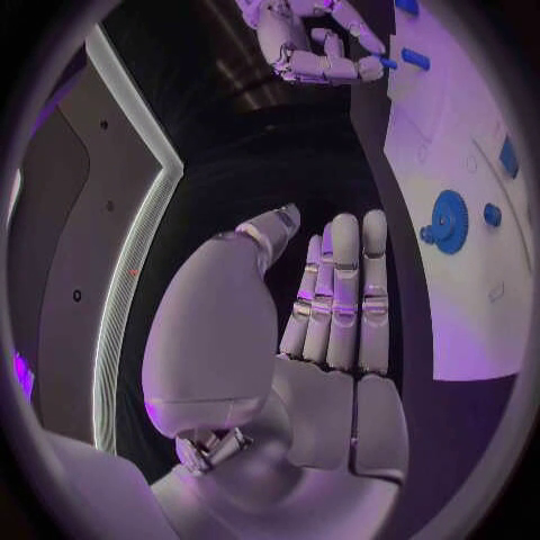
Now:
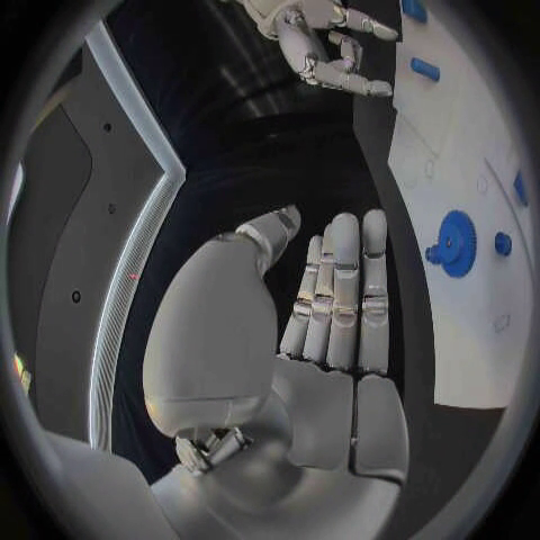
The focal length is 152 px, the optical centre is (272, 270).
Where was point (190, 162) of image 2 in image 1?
[188, 157]
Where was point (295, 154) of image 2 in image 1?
[292, 145]
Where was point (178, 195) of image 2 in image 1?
[176, 190]
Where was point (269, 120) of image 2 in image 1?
[266, 112]
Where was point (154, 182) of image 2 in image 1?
[152, 178]
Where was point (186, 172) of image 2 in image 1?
[184, 167]
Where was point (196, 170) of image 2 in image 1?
[194, 164]
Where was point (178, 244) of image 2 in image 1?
[177, 239]
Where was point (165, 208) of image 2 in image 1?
[164, 204]
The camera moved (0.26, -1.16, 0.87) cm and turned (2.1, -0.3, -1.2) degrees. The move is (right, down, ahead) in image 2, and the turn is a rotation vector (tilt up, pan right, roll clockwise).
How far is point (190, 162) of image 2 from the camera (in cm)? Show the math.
In image 1: (188, 157)
Lens distortion: too large to triangulate
Depth by eye ≈ 133.9 cm
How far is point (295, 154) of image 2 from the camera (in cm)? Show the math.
In image 1: (292, 145)
Lens distortion: too large to triangulate
Depth by eye ≈ 77.5 cm
